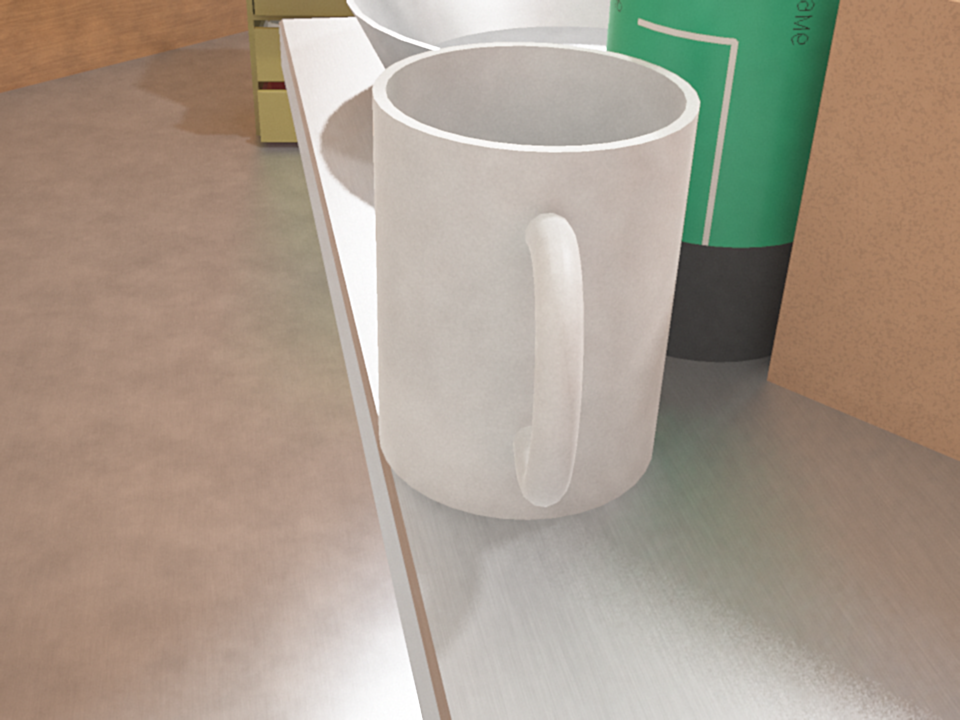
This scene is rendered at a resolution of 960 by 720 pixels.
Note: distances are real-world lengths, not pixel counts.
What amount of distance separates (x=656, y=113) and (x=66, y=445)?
127.3 centimetres

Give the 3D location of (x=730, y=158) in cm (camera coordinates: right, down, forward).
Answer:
(7.1, -5.7, 32.6)

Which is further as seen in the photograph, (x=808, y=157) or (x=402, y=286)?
(x=808, y=157)

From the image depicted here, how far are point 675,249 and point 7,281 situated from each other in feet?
5.542

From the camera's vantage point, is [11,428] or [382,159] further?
[11,428]

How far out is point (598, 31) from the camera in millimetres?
652

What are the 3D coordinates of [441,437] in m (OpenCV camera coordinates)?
(-0.010, 0.019, 0.287)

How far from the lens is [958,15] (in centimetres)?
27.5

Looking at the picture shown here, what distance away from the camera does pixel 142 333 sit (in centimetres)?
165.8

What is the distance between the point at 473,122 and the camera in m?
0.312

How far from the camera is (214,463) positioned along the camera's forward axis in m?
1.404

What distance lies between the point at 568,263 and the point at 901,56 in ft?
0.388

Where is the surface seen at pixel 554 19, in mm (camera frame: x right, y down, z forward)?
(42, -194, 658)

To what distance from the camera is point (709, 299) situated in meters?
0.350

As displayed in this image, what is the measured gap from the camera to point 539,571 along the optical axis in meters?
0.278

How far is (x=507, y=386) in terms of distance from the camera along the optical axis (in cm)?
27.3

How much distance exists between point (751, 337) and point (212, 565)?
3.264 ft

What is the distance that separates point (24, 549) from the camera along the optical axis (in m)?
1.264

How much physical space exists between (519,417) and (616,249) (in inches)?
1.88

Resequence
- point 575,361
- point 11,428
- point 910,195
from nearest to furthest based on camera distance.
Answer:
point 575,361
point 910,195
point 11,428

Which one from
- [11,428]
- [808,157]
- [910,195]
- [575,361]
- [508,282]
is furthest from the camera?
[11,428]

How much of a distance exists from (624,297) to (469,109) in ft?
0.252

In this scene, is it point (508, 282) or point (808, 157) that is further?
point (808, 157)
